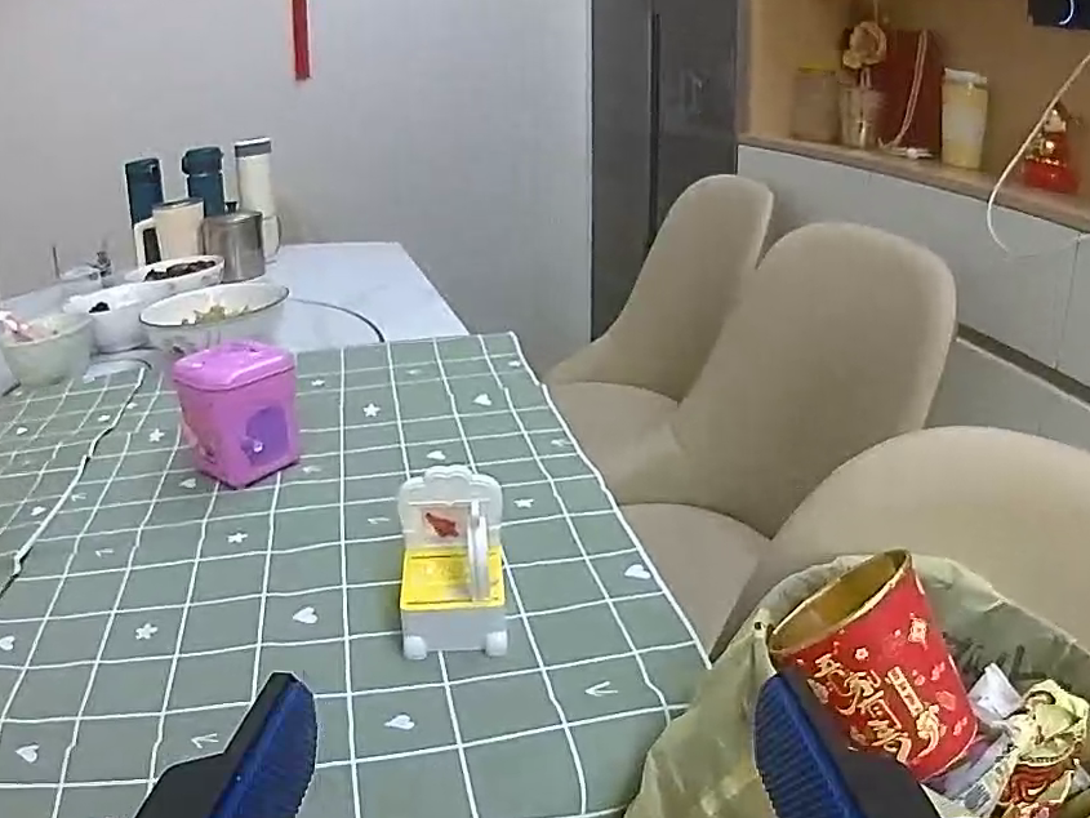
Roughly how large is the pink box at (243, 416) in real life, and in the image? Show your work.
Physical span ≈ 10.6 cm
Opposite edges: (226, 341), (258, 480)
Span in pixels = √((258 - 226)² + (480 - 341)²) = 143 px
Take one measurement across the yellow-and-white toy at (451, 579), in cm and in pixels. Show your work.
Physical span ≈ 9.9 cm
Opposite edges: (448, 466), (454, 650)
Span in pixels = √((454 - 448)² + (650 - 466)²) = 184 px
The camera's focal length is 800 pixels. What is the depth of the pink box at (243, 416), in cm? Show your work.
Distance from the camera = focal length · physical span / span in pixels = 800 · 10.6 / 143 = 59.3 cm
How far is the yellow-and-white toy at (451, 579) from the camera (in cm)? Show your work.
Distance from the camera = focal length · physical span / span in pixels = 800 · 9.9 / 184 = 43.0 cm
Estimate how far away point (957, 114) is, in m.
1.119
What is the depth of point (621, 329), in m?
1.633
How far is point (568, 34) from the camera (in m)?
2.038
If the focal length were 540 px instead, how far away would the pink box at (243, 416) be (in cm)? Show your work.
Distance from the camera = focal length · physical span / span in pixels = 540 · 10.6 / 143 = 40.0 cm
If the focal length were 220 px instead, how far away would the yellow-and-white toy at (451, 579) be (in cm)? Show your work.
Distance from the camera = focal length · physical span / span in pixels = 220 · 9.9 / 184 = 11.8 cm
